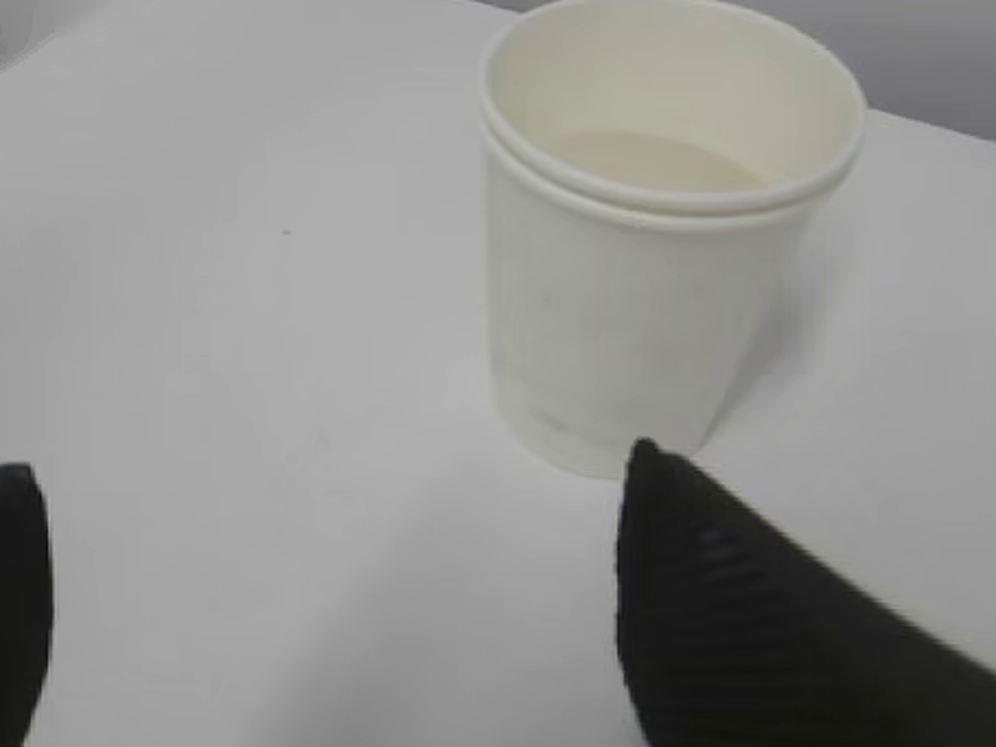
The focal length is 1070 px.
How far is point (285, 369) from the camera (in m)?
0.278
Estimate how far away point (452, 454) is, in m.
0.255
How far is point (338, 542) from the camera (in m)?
0.237
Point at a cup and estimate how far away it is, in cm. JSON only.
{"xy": [668, 132], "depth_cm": 24.8}
